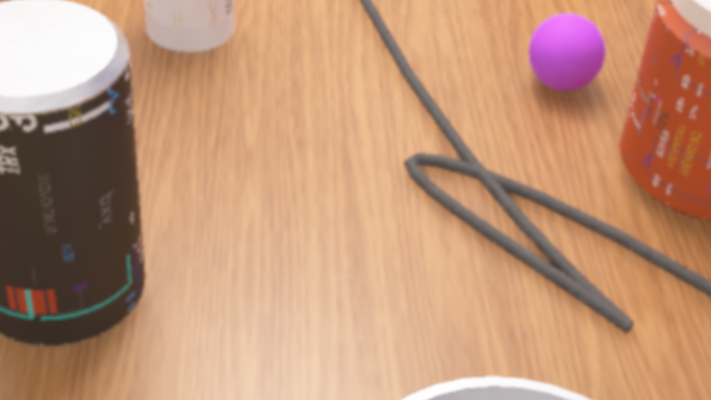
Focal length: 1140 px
<question>For the can at 43,167 and the ball at 567,53, which is farther from the camera? Format: JSON</question>
<answer>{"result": "ball"}</answer>
<question>How far away from the viewer does the point at 352,308 sit? Give it in inches. Format: JSON</question>
<answer>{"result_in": 19}</answer>
<question>Is the point at 626,371 nearer to the camera than the point at 70,163, or the other way round? Format: JSON</question>
<answer>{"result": "point at 70,163"}</answer>
